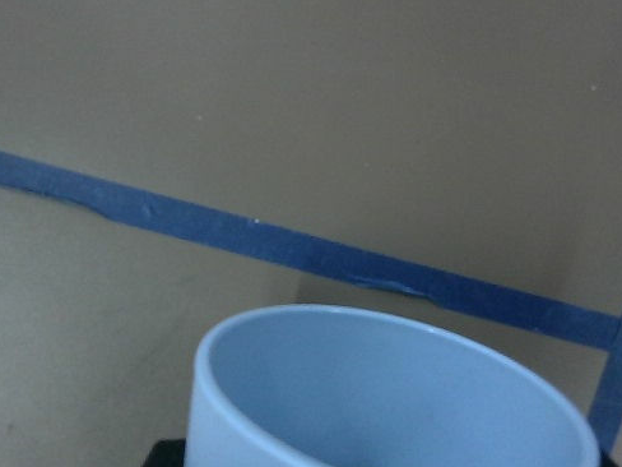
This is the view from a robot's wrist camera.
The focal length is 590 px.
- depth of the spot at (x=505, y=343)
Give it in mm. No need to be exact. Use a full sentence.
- The picture puts the spot at (x=505, y=343) at a depth of 158 mm.
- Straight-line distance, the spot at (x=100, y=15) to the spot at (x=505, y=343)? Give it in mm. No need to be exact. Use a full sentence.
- The vector from the spot at (x=100, y=15) to the spot at (x=505, y=343) has a length of 134 mm.
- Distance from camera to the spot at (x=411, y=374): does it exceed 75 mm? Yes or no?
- Yes.
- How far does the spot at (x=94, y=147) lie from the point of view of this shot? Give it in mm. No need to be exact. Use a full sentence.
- From where the picture was taken, the spot at (x=94, y=147) is about 151 mm away.
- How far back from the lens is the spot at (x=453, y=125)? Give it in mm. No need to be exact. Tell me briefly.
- The camera depth at the spot at (x=453, y=125) is 151 mm.
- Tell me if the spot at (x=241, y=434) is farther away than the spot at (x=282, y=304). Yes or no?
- No.
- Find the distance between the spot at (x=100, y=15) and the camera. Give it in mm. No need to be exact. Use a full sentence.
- The spot at (x=100, y=15) appears at a camera distance of 147 mm.
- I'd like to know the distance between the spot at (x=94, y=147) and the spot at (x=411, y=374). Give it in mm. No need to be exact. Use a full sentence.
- The Euclidean distance from the spot at (x=94, y=147) to the spot at (x=411, y=374) measures 97 mm.
